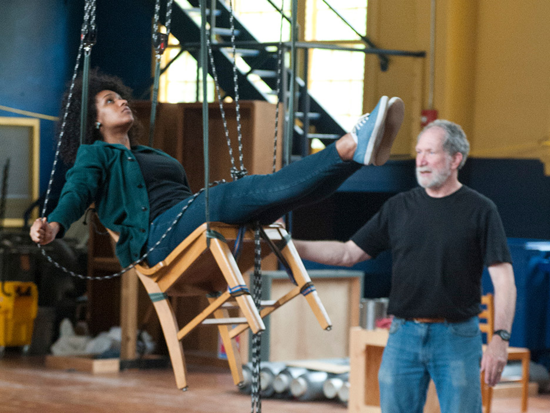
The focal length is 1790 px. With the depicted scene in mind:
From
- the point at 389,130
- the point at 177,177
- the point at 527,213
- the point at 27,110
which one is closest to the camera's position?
the point at 389,130

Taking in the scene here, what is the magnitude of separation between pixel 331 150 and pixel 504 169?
31.1ft

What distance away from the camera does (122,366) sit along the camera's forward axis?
44.4ft

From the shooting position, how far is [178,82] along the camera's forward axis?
61.7 ft

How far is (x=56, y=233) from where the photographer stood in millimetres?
5483

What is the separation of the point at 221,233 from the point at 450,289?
840 mm

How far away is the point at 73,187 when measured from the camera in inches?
221

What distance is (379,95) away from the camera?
15.5 m

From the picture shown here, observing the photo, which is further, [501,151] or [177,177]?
[501,151]

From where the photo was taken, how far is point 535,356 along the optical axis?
12567mm

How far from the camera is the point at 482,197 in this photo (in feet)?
19.4

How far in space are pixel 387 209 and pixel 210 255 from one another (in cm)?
102

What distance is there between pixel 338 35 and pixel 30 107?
310 cm

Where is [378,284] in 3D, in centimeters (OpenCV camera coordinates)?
(86, 65, 1484)

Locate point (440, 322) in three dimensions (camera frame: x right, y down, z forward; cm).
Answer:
(53, 37, 576)

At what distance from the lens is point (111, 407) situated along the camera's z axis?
10.5 m

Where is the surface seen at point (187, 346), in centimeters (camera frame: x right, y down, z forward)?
(-73, 117, 1500)

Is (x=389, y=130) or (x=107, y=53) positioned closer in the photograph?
(x=389, y=130)

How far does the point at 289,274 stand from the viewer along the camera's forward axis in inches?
233

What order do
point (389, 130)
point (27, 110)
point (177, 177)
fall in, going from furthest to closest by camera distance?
point (27, 110), point (177, 177), point (389, 130)

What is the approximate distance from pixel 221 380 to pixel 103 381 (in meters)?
0.86

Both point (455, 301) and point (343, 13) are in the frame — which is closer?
point (455, 301)

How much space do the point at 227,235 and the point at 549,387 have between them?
7.15 m
